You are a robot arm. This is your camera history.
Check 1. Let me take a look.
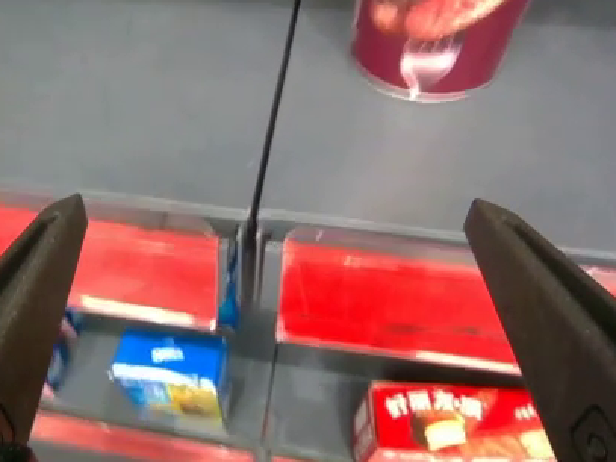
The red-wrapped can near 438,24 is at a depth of 20.3 cm.
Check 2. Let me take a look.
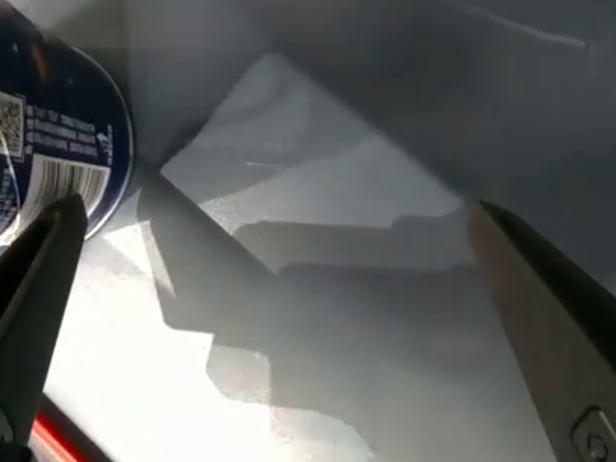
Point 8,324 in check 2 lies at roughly 7.5 cm from the camera.
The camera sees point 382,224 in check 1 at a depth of 19.3 cm.
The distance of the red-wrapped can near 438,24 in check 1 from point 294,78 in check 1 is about 6.7 cm.
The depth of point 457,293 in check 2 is 17.0 cm.
